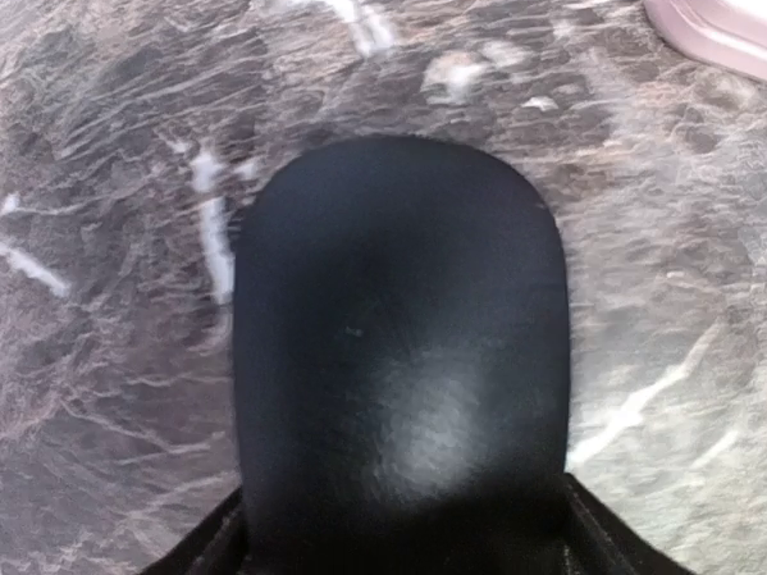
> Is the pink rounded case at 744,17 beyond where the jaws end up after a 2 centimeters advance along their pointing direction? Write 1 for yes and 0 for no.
1
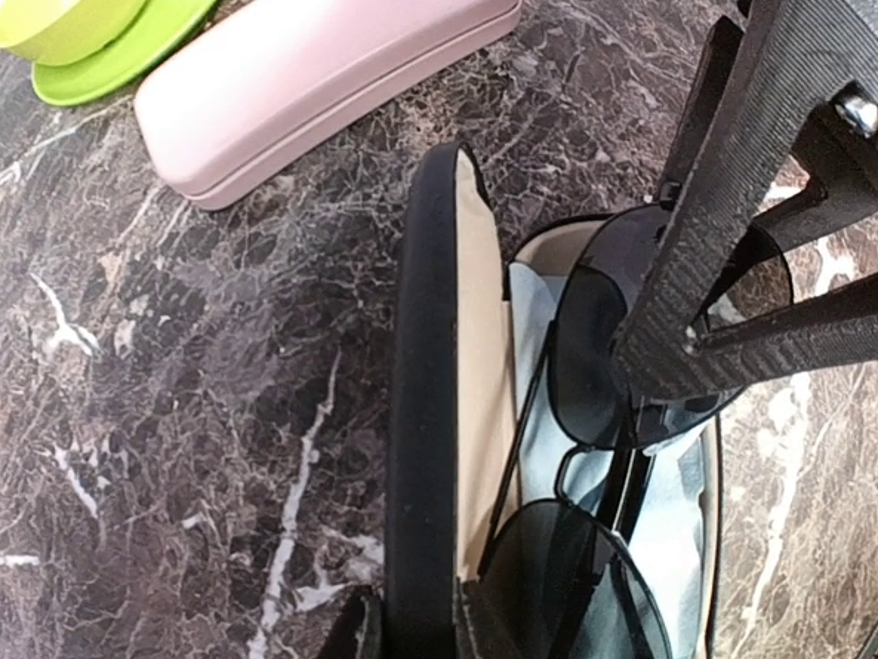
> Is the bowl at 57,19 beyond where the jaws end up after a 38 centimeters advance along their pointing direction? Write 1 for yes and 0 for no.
0
